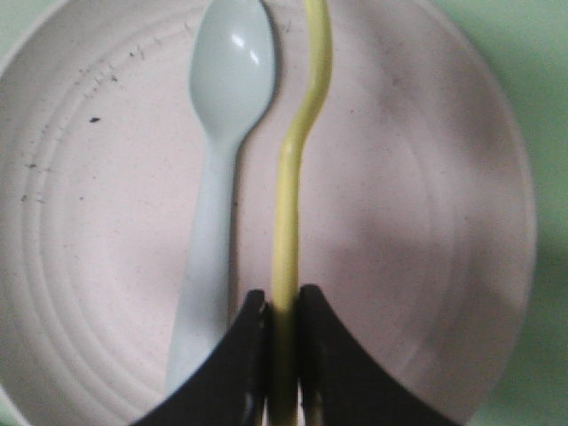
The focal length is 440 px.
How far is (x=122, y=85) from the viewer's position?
0.167 meters

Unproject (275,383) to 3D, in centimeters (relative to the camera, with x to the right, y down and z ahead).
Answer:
(-0.1, 3.5, 8.5)

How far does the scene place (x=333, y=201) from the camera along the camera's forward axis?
0.161 m

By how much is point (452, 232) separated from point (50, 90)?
153 mm

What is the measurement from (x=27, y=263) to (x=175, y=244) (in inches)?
2.17

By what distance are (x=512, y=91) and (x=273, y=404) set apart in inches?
5.61

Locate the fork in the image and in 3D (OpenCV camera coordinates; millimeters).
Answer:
(294, 169), at (4, -9, 121)

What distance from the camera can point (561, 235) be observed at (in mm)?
160

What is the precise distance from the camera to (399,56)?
0.151m

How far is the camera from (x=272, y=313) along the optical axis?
0.326 ft

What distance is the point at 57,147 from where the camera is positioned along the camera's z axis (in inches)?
6.51

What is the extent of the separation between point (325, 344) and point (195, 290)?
3.40 inches

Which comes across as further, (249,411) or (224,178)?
(224,178)

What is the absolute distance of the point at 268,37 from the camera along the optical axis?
15.2 centimetres

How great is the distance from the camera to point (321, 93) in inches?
5.84

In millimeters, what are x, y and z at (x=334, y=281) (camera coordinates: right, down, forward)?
(19, 29, 162)

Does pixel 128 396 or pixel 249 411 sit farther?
pixel 128 396
